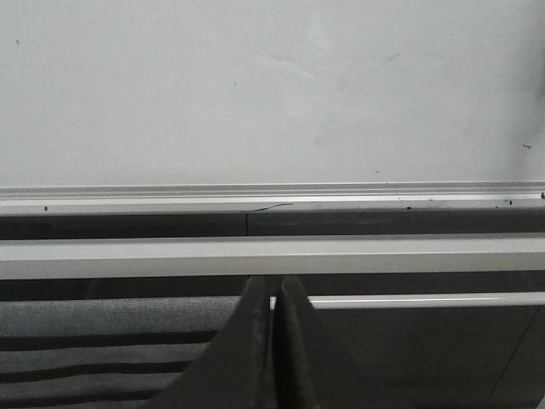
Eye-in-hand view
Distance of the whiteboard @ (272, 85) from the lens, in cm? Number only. 22.6
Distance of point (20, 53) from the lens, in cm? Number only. 21.7
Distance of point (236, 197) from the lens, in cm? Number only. 25.4
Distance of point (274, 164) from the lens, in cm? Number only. 25.3
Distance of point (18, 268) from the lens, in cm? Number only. 27.3
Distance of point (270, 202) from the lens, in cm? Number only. 24.7
